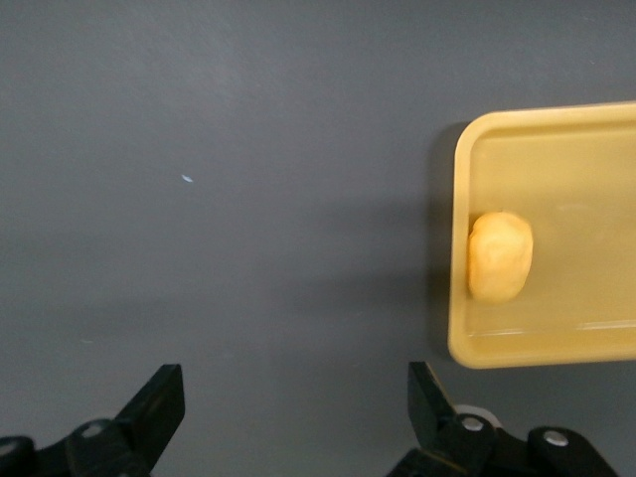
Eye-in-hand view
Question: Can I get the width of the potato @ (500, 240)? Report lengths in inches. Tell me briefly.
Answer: Side to side, the width of the potato @ (500, 240) is about 2.2in.

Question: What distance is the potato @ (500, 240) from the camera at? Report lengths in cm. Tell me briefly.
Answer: The potato @ (500, 240) sits 35.7cm from the camera.

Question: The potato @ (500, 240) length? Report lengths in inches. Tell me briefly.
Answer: The object referred to as the potato @ (500, 240) is roughly 3.4in long.

